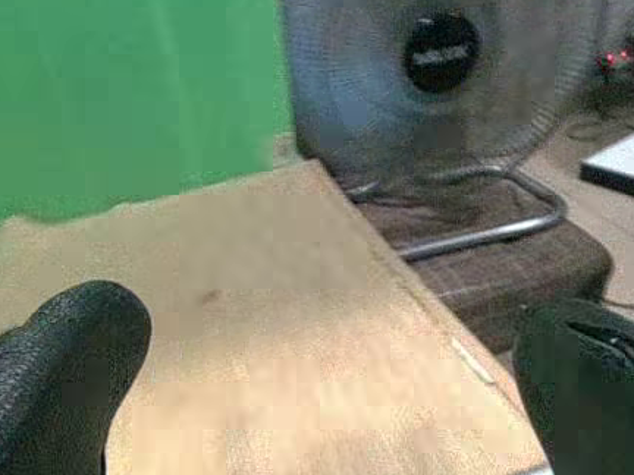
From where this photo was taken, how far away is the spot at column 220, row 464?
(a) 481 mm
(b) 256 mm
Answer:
b
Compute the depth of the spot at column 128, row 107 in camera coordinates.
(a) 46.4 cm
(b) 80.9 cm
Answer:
a
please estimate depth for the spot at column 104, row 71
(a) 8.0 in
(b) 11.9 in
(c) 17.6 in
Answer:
c
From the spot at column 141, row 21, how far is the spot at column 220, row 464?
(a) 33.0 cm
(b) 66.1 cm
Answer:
a
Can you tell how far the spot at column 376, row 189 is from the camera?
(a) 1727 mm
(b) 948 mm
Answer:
b
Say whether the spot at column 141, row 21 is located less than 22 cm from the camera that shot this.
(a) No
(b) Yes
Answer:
a
